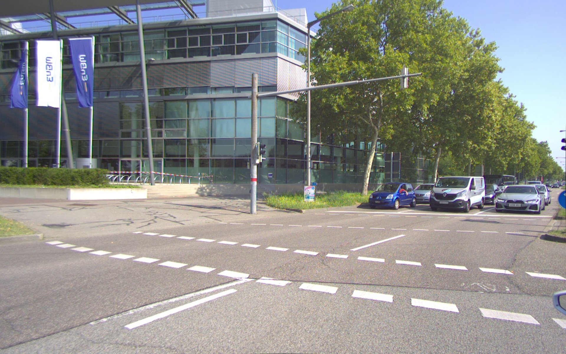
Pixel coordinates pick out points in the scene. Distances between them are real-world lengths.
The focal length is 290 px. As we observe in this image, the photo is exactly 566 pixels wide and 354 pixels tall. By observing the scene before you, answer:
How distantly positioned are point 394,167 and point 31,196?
26311mm

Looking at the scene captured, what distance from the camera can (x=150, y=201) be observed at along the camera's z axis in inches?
621

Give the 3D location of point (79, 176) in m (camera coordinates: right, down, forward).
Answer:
(-12.84, -0.17, 18.12)

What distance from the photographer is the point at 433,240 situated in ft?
24.7

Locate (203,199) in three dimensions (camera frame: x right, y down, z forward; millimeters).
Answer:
(-5019, 1214, 17925)

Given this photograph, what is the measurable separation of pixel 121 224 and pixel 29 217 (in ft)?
11.3

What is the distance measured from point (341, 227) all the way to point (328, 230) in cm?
63

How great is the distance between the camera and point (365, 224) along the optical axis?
10214 mm

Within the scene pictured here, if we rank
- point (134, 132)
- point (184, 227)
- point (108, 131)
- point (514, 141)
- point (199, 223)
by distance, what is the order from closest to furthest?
point (184, 227), point (199, 223), point (108, 131), point (134, 132), point (514, 141)

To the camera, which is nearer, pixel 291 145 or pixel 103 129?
pixel 103 129

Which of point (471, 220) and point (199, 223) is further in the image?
point (471, 220)

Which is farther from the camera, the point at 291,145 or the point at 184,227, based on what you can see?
the point at 291,145

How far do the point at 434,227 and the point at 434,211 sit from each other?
5.75 metres

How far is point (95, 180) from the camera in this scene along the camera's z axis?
59.8 feet

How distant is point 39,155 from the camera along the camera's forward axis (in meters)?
32.8

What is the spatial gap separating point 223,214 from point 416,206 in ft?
37.5

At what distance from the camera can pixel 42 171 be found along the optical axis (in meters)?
18.4

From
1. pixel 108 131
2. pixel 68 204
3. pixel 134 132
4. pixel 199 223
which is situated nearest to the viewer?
pixel 199 223

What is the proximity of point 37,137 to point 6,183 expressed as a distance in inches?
760

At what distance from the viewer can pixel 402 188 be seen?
17.8m

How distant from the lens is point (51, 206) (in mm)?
12936

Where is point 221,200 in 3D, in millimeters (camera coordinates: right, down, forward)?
(-3909, 1271, 17737)

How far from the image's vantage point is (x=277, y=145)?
44036 mm
